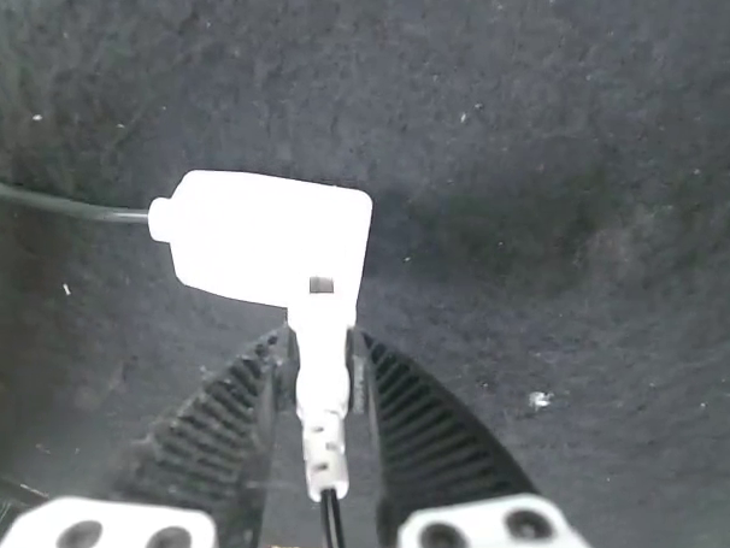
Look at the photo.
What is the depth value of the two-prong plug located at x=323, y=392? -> About 11.9 centimeters from the camera.
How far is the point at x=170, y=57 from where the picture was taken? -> Roughly 12.2 centimeters.
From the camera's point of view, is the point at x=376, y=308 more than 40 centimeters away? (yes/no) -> No.
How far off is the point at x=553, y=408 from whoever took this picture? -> Maybe 18.7 centimeters.
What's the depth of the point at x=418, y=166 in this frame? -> About 13.6 centimeters from the camera.
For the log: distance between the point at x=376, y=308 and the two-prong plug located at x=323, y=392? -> Around 5.0 centimeters.
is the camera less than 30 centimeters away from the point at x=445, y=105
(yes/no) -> Yes.
